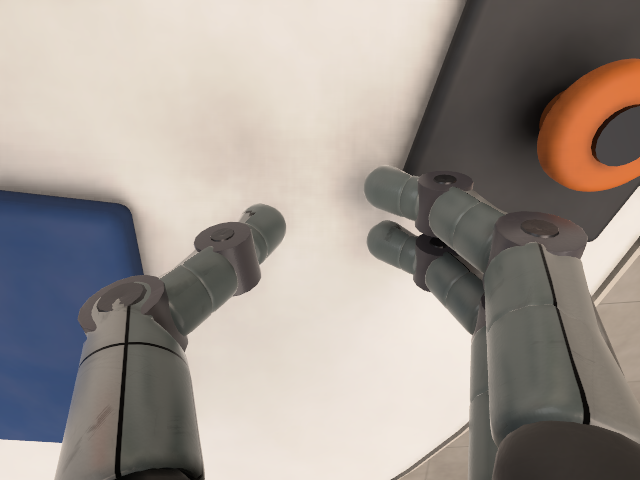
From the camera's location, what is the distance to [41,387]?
7.88 inches

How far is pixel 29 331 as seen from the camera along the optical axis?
173 millimetres

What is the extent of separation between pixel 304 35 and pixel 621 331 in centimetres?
172.4

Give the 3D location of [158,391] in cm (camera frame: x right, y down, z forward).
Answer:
(-3.0, 2.8, 6.0)

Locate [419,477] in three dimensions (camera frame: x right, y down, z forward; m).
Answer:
(0.590, 1.409, 1.948)

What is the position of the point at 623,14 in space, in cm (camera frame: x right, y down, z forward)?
(9.7, -7.2, 10.5)

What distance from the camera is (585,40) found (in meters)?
0.11

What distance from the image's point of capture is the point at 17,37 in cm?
11.7

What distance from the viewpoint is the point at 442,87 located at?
4.63 inches

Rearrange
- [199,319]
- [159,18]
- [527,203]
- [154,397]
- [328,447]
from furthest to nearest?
[328,447]
[527,203]
[159,18]
[199,319]
[154,397]

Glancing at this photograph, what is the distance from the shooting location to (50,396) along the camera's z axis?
20.5 centimetres

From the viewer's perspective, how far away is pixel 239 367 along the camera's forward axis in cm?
21.6

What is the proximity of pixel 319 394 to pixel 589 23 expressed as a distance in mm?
236

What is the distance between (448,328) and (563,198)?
3.73 inches

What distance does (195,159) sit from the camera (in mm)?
141

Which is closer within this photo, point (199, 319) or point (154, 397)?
point (154, 397)

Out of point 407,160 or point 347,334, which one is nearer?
point 407,160

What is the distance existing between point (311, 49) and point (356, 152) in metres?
0.04

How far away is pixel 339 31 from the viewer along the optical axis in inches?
4.58

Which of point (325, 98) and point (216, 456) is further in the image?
point (216, 456)

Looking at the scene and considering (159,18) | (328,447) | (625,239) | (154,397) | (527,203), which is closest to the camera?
(154,397)

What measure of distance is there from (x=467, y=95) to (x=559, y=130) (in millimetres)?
32

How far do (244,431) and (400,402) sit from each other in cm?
12.4
